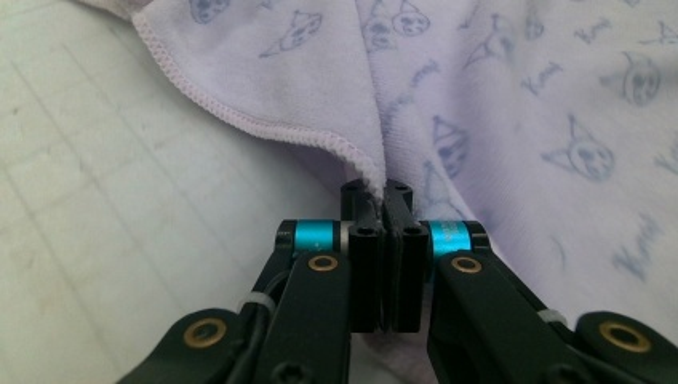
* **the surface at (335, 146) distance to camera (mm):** 97
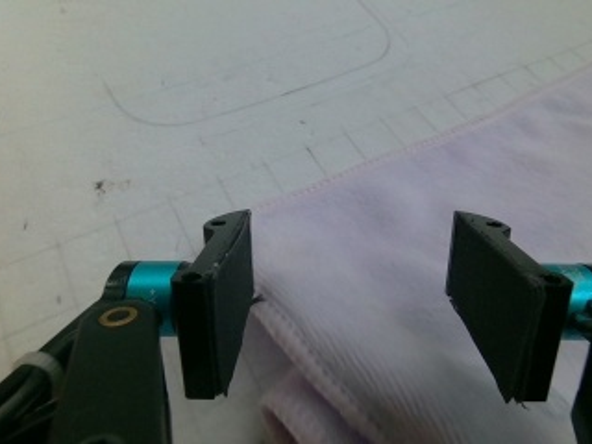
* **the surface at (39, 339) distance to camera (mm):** 123
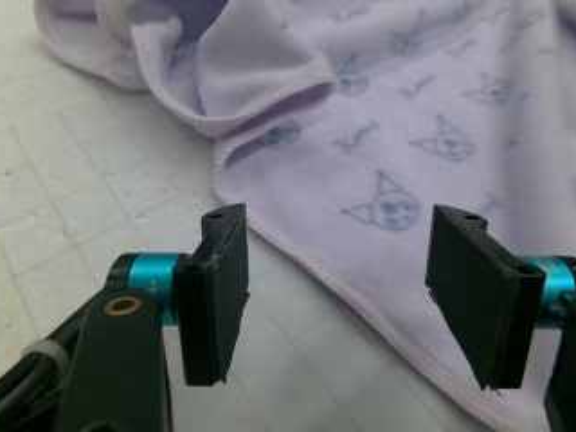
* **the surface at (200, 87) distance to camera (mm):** 173
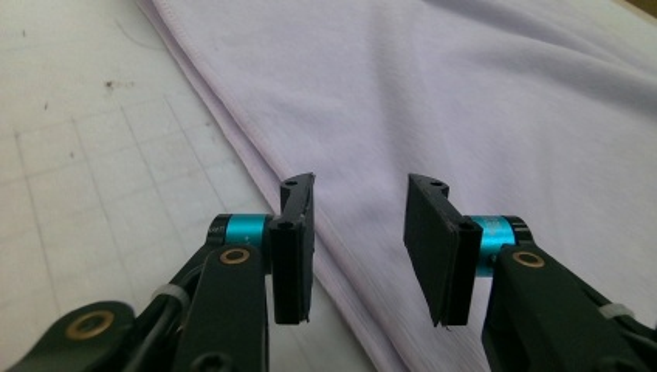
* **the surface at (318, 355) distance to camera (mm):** 112
